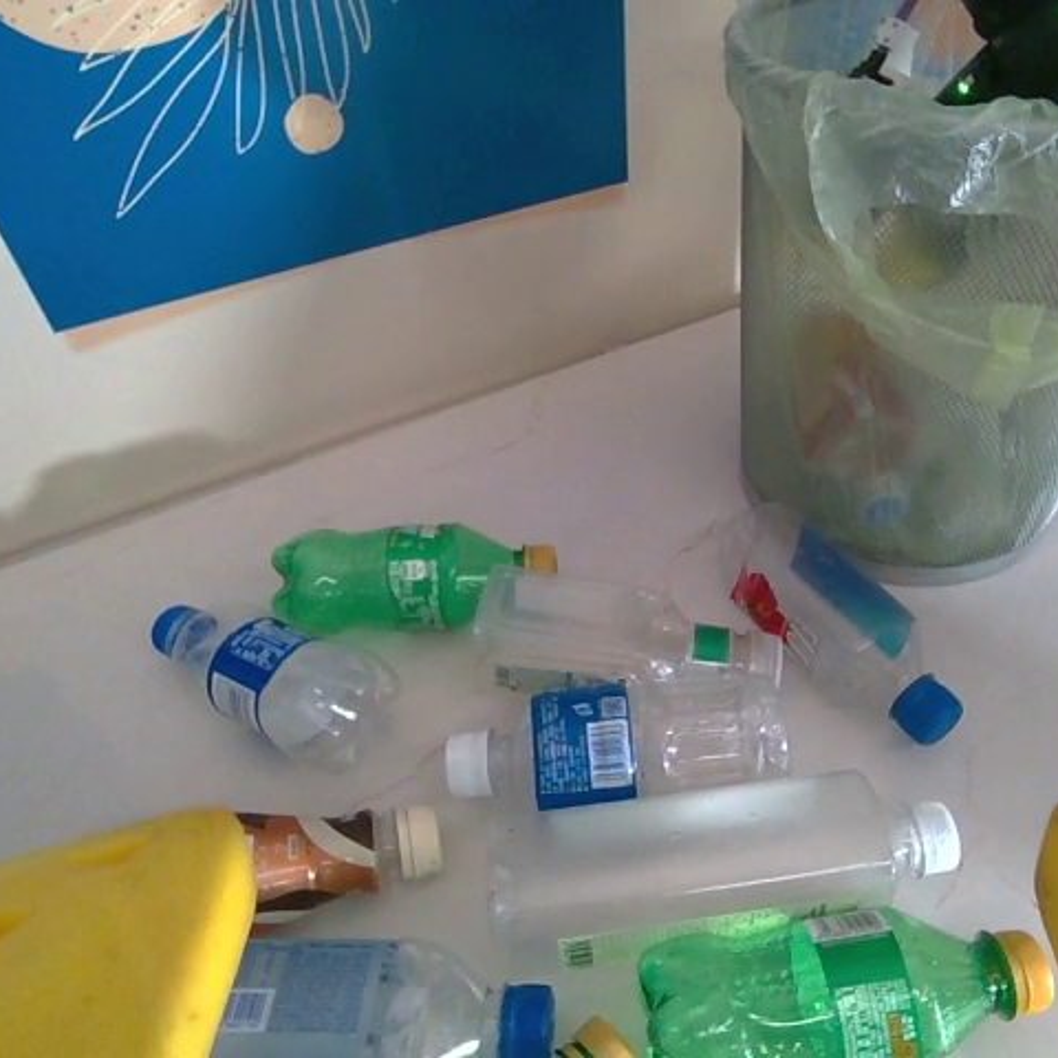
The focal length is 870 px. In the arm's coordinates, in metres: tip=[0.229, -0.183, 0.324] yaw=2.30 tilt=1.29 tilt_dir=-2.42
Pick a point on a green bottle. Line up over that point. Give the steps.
Green bottle: at (827, 981)
Going straight down, the gripper lands: below the picture
Error right in the picture ≈ 0.067 m
Error up in the picture ≈ 0.080 m
Picture right, in the arm's axes = (cos(yaw), sin(yaw)) = (cos(2.30), sin(2.30)) = (-0.666, 0.746)
Picture up, in the arm's axes = (-sin(yaw), cos(yaw)) = (-0.746, -0.666)
Move = error right × picture right + error up × picture up = 0.067 × (-0.666, 0.746) + 0.080 × (-0.746, -0.666) = (-0.104, -0.003) m
New position = tip + move = (0.229, -0.183) + (-0.104, -0.003) = (0.125, -0.186) m
Length of the move = √((-0.104)² + (-0.003)²) = 0.104 m
Lined up before the move (within 0.02 m)? 0.104 ≥ 0.02, so no
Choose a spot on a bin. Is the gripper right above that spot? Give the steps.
Bin: at (915, 441)
Going straight down, the gripper lands: below the picture
Error right in the picture ≈ 0.146 m
Error up in the picture ≈ 0.324 m
Picture right, in the arm's axes = (cos(yaw), sin(yaw)) = (cos(2.30), sin(2.30)) = (-0.666, 0.746)
Picture up, in the arm's axes = (-sin(yaw), cos(yaw)) = (-0.746, -0.666)
Move = error right × picture right + error up × picture up = 0.146 × (-0.666, 0.746) + 0.324 × (-0.746, -0.666) = (-0.339, -0.107) m
New position = tip + move = (0.229, -0.183) + (-0.339, -0.107) = (-0.110, -0.290) m
Length of the move = √((-0.339)² + (-0.107)²) = 0.355 m
Lined up (within 0.02 m)? 0.355 ≥ 0.02, so no
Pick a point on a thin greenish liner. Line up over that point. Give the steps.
Thin greenish liner: at (981, 177)
Going straight down, the gripper lands: below the picture
Error right in the picture ≈ 0.137 m
Error up in the picture ≈ 0.299 m
Picture right, in the arm's axes = (cos(yaw), sin(yaw)) = (cos(2.30), sin(2.30)) = (-0.666, 0.746)
Picture up, in the arm's axes = (-sin(yaw), cos(yaw)) = (-0.746, -0.666)
Move = error right × picture right + error up × picture up = 0.137 × (-0.666, 0.746) + 0.299 × (-0.746, -0.666) = (-0.314, -0.097) m
New position = tip + move = (0.229, -0.183) + (-0.314, -0.097) = (-0.085, -0.280) m
Length of the move = √((-0.314)² + (-0.097)²) = 0.329 m
Lined up before the move (within 0.02 m)? 0.329 ≥ 0.02, so no
